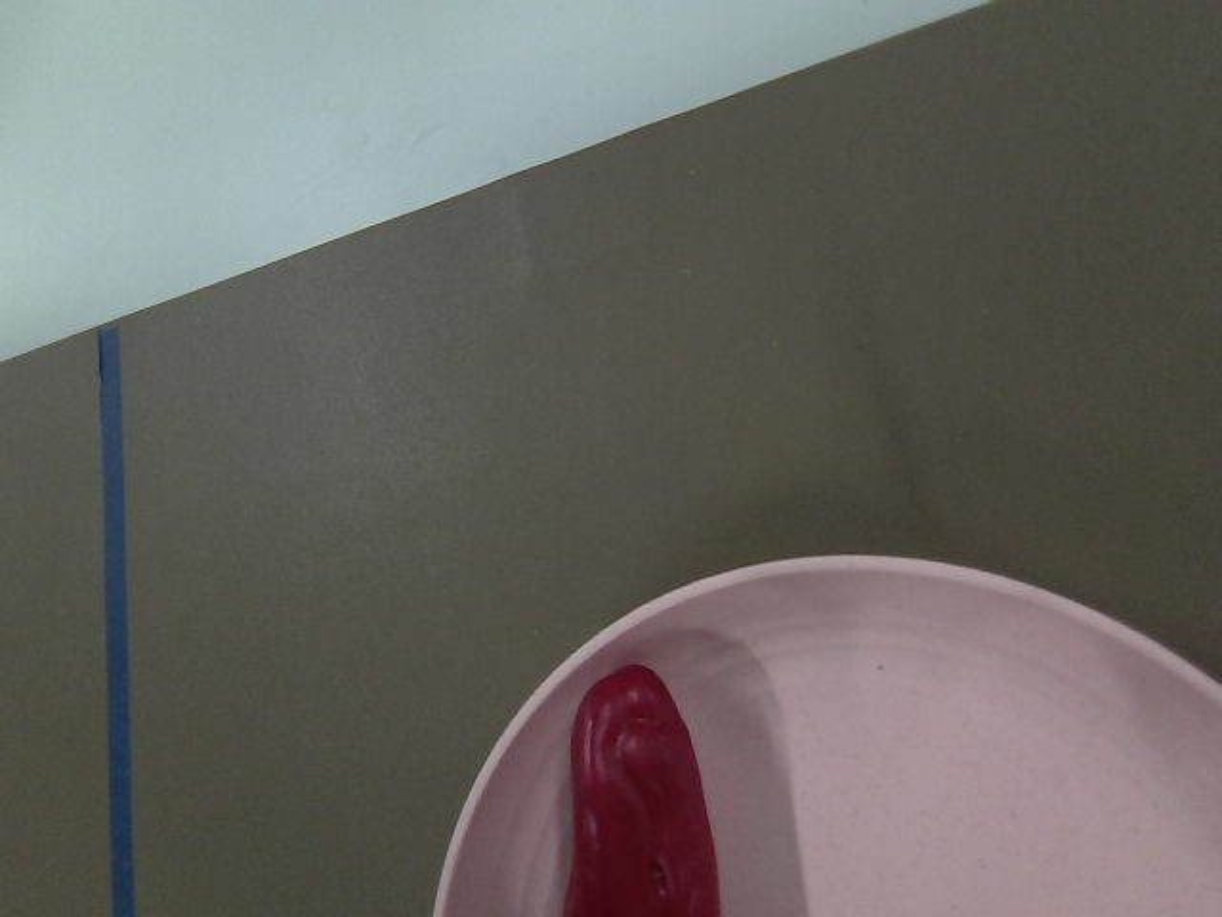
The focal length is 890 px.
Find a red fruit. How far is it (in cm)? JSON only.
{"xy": [642, 839], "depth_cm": 19.5}
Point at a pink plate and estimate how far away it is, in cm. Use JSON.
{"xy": [927, 736], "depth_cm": 19.9}
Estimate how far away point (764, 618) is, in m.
0.206
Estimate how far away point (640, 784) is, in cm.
19.8
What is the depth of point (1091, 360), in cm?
20.2
